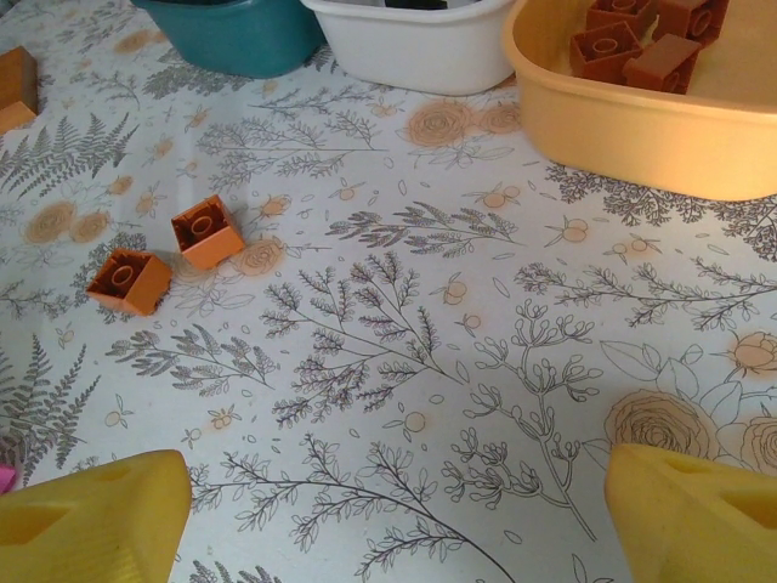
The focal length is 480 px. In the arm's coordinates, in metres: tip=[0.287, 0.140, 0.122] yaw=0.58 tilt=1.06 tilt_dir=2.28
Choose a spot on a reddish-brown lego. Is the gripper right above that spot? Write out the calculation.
Reddish-brown lego: pixel (209, 237)
Going straight down, the gripper lands at: (461, 540)
Gap right in the picture ≈ -0.125 m
Gap up in the picture ≈ 0.157 m
Picture right, in the arm's axes = (cos(yaw), sin(yaw)) = (cos(0.58), sin(0.58)) = (0.836, 0.548)
Picture up, in the arm's axes = (-sin(yaw), cos(yaw)) = (-0.548, 0.836)
Move = gap right * picture right + gap up * picture up = -0.125 * (0.836, 0.548) + 0.157 * (-0.548, 0.836) = (-0.191, 0.063) m
New position = tip + move = (0.287, 0.140) + (-0.191, 0.063) = (0.096, 0.203) m
Distance to move = sqrt((-0.191)^2 + 0.063^2) = 0.201 m
Lined up (within 0.02 m)? 0.201 >= 0.02, so no
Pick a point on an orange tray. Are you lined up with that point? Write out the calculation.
Orange tray: pixel (705, 142)
Going straight down, the gripper lands at: (461, 540)
Gap right in the picture ≈ 0.123 m
Gap up in the picture ≈ 0.136 m
Picture right, in the arm's axes = (cos(yaw), sin(yaw)) = (cos(0.58), sin(0.58)) = (0.836, 0.548)
Picture up, in the arm's axes = (-sin(yaw), cos(yaw)) = (-0.548, 0.836)
Move = gap right * picture right + gap up * picture up = 0.123 * (0.836, 0.548) + 0.136 * (-0.548, 0.836) = (0.028, 0.181) m
New position = tip + move = (0.287, 0.140) + (0.028, 0.181) = (0.315, 0.321) m
Distance to move = sqrt(0.028^2 + 0.181^2) = 0.183 m
Lined up (within 0.02 m)? 0.183 >= 0.02, so no
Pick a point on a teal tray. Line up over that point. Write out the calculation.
Teal tray: pixel (260, 39)
Going straight down, the gripper lands at: (461, 540)
Gap right in the picture ≈ -0.107 m
Gap up in the picture ≈ 0.324 m
Picture right, in the arm's axes = (cos(yaw), sin(yaw)) = (cos(0.58), sin(0.58)) = (0.836, 0.548)
Picture up, in the arm's axes = (-sin(yaw), cos(yaw)) = (-0.548, 0.836)
Move = gap right * picture right + gap up * picture up = -0.107 * (0.836, 0.548) + 0.324 * (-0.548, 0.836) = (-0.267, 0.212) m
New position = tip + move = (0.287, 0.140) + (-0.267, 0.212) = (0.020, 0.352) m
Distance to move = sqrt((-0.267)^2 + 0.212^2) = 0.341 m
Lined up before the move (within 0.02 m)? 0.341 >= 0.02, so no
